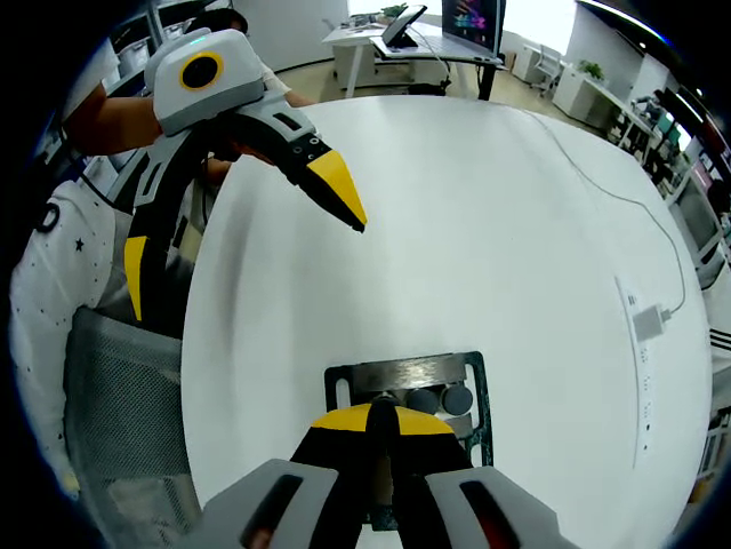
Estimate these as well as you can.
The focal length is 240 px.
Given the vise located at (399, 371) and the point at (533, 321), the farther one from the lens is the point at (533, 321).
Of the point at (514, 399) and the point at (528, 199), the more remote from the camera is the point at (528, 199).
The depth at the point at (481, 328) is twenty-one centimetres.
The real-world distance between the vise located at (399, 371) and the point at (514, 399) is approximately twelve centimetres.
By my estimate, the point at (422, 85) is one hundred twenty centimetres from the camera.
The actual distance between the point at (282, 337) and the point at (533, 321) is close to twenty-five centimetres.
Along the camera's viewing axis, the point at (282, 337) is twenty-one centimetres out.
